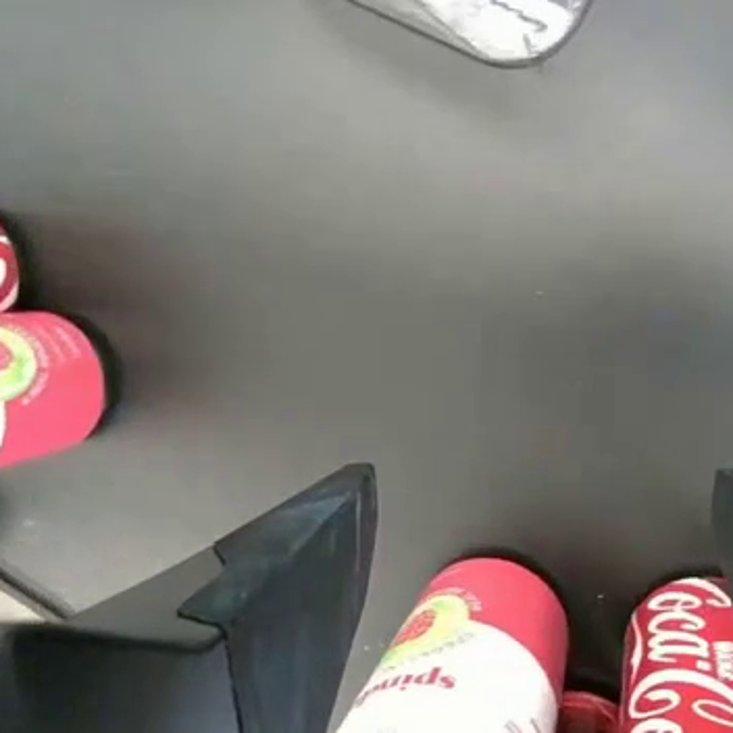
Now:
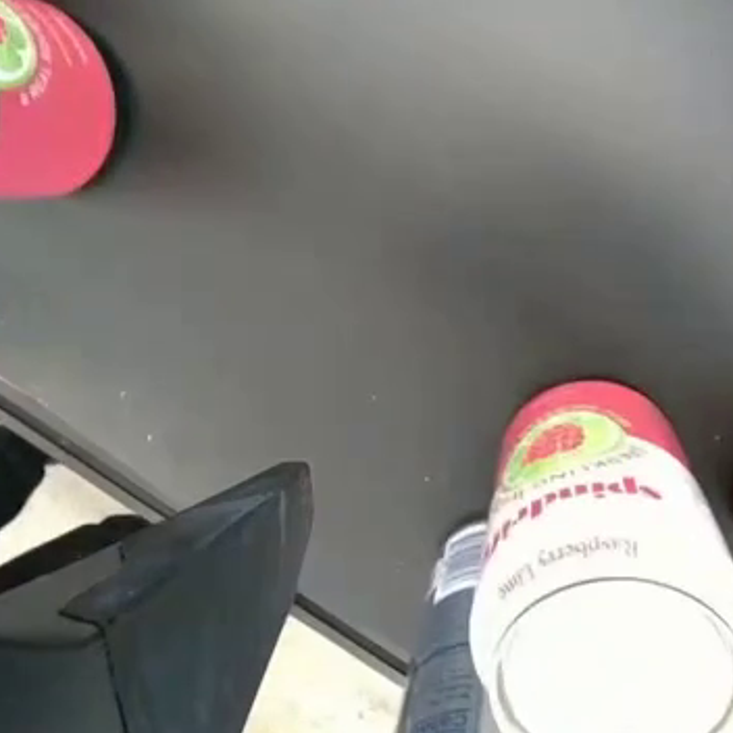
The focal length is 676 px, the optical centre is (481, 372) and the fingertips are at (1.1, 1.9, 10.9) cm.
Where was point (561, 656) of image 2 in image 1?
out of view
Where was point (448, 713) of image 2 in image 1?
out of view
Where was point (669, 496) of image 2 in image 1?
[461, 684]
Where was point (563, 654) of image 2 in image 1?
out of view
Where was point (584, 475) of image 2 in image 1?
[407, 667]
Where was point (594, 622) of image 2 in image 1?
out of view
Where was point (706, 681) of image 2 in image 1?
out of view
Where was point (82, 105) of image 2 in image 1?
[75, 387]
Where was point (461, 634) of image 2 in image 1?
out of view
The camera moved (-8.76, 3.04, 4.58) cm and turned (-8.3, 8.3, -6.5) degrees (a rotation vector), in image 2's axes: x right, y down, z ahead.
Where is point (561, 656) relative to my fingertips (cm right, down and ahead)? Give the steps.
Match in image 1: out of view, so can't triangulate
Depth by eye ≈ 14.6 cm
Right of the camera = (x - centre x) × depth / focal length = (561 - 481) × 14.6 / 676 = 1.7 cm
Down from the camera = (y - centre y) × depth / focal length = (656 - 372) × 14.6 / 676 = 6.1 cm
From the fingertips = (right, down, depth) - fingertips = (1.7, 6.1, 14.6) - (1.1, 1.9, 10.9) = (0.6, 4.2, 3.7) cm
Would closing now pinch that exact spot? no
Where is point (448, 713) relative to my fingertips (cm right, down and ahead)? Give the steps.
Match in image 1: out of view, so can't triangulate
Depth by eye ≈ 19.0 cm
Right of the camera = (x - centre x) × depth / focal length = (448 - 481) × 19.0 / 676 = -0.9 cm
Down from the camera = (y - centre y) × depth / focal length = (713 - 372) × 19.0 / 676 = 9.6 cm
From the fingertips = (right, down, depth) - fingertips = (-0.9, 9.6, 19.0) - (1.1, 1.9, 10.9) = (-2.0, 7.7, 8.1) cm
Would closing now pinch that exact spot? no
